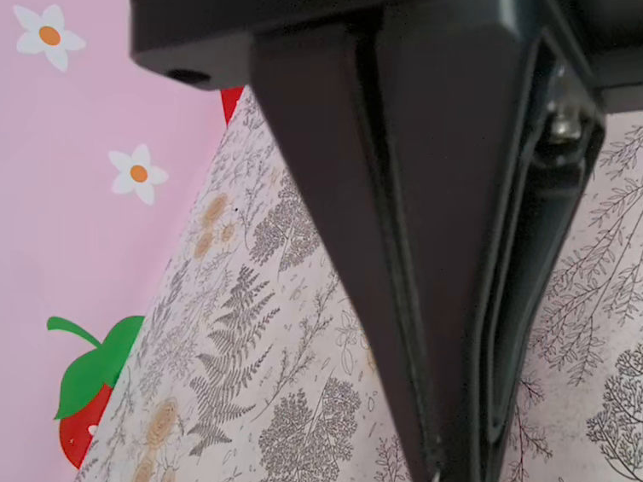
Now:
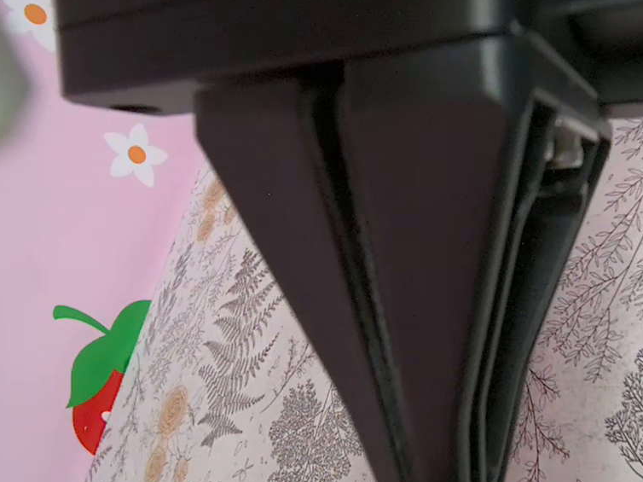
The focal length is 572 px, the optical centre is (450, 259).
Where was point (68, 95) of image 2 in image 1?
[135, 53]
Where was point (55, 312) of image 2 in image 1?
[49, 323]
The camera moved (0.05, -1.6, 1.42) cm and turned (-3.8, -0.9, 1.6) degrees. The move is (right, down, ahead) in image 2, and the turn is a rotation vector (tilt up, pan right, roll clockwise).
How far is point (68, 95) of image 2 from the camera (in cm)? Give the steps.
Same point in image 1: (135, 53)
Lens distortion: small, but non-square pixels can throw off triangulation
Estimated depth ≈ 8.2 cm
